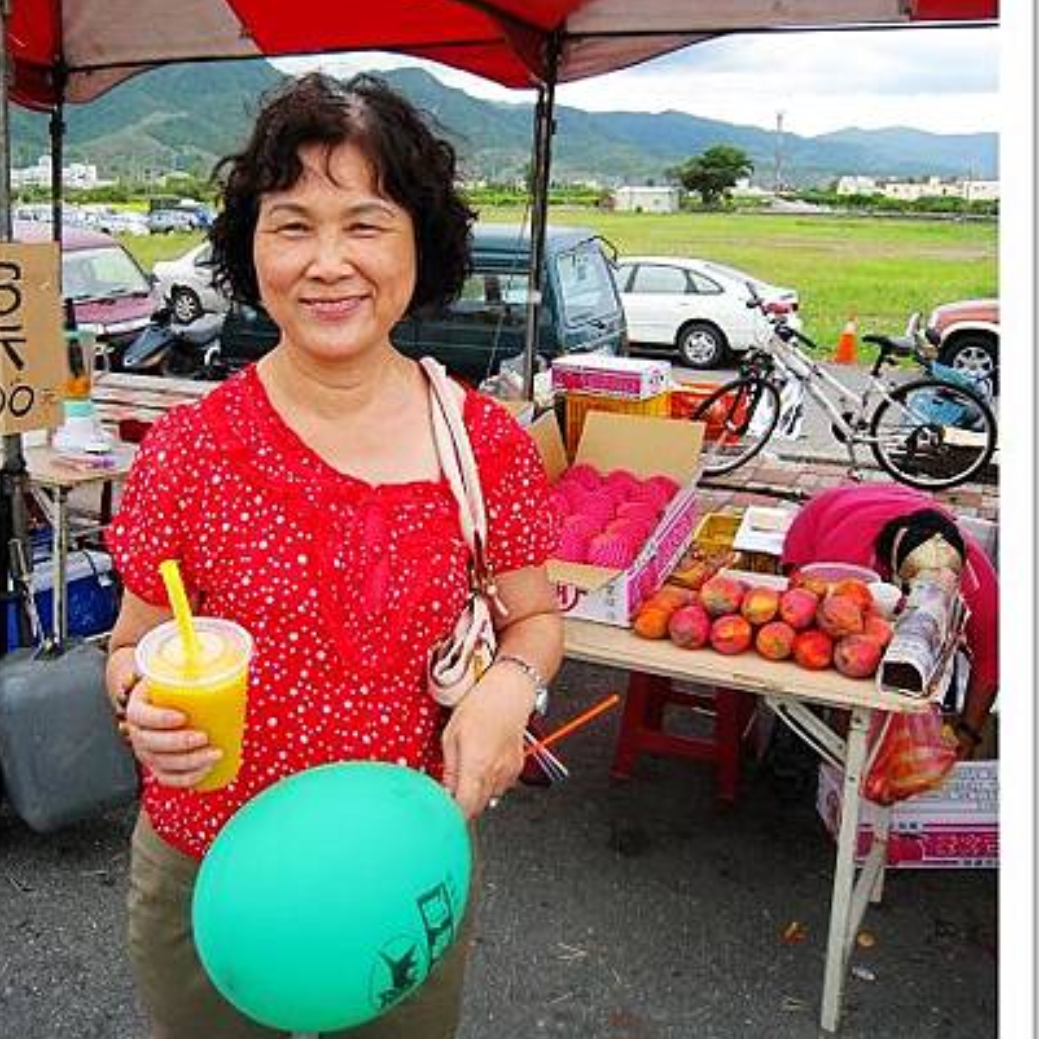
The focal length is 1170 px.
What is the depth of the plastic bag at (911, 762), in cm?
261.3
